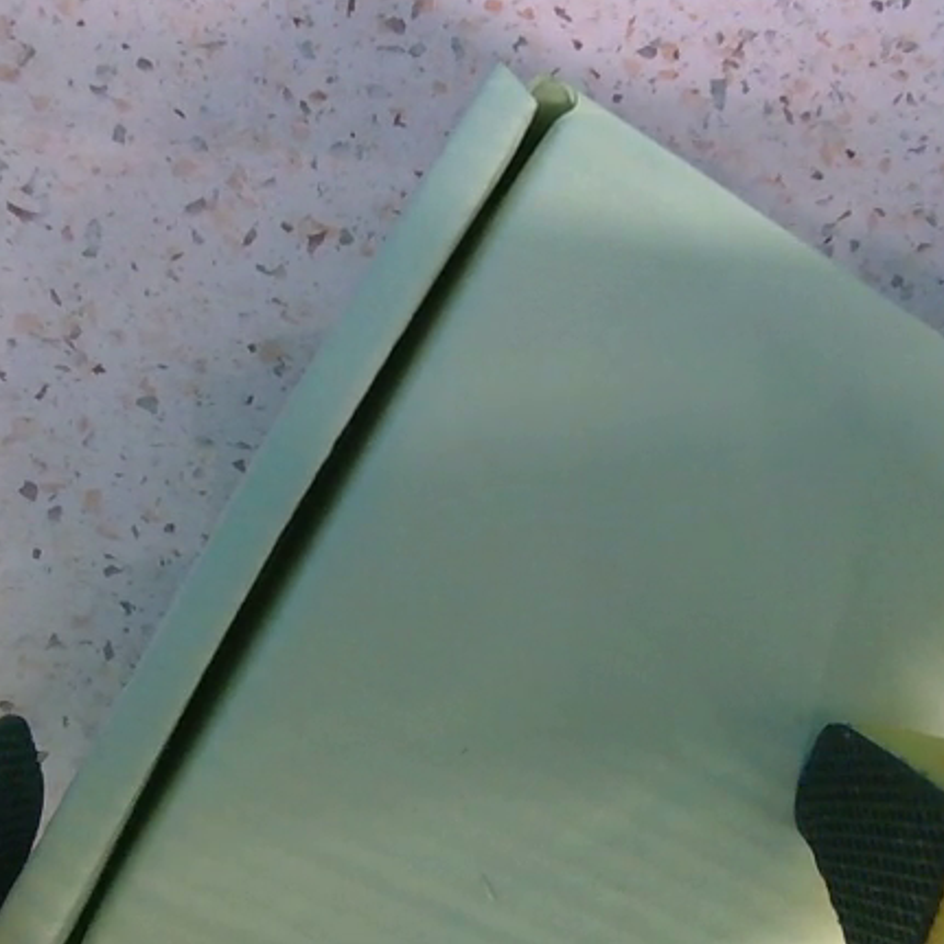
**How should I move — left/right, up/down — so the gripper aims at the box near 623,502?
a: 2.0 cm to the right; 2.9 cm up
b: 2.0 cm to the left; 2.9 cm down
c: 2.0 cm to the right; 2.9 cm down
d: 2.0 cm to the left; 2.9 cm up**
a

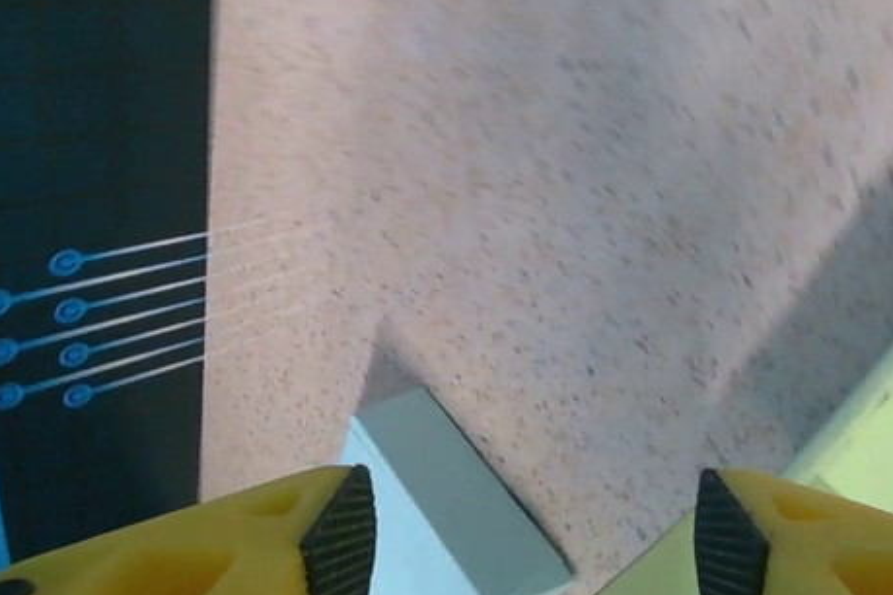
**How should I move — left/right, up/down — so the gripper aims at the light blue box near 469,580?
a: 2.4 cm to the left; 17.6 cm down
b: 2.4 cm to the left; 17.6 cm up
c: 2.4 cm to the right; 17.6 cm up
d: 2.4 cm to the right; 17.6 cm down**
a

